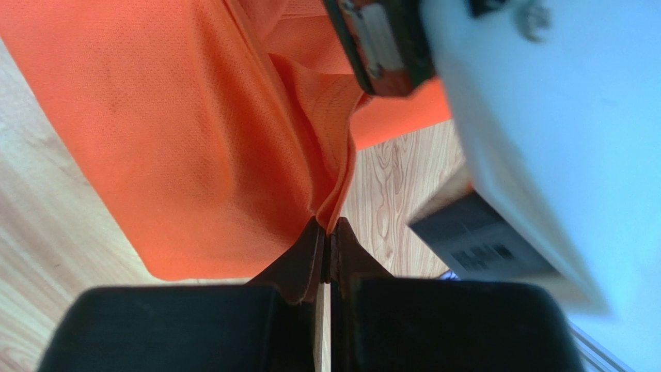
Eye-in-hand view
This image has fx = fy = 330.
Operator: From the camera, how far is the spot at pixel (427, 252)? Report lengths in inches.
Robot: Close to 15.7 in.
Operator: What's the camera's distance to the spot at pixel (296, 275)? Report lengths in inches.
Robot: Looks like 3.3 in.
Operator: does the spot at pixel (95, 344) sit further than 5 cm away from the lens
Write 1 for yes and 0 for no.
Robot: 0
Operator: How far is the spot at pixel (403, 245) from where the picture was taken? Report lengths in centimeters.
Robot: The camera is 36.5 cm from the spot at pixel (403, 245).
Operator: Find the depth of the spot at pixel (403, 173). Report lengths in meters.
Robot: Roughly 0.304 m.
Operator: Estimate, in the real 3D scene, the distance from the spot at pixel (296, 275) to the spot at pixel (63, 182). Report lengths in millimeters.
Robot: Roughly 164 mm in a straight line.
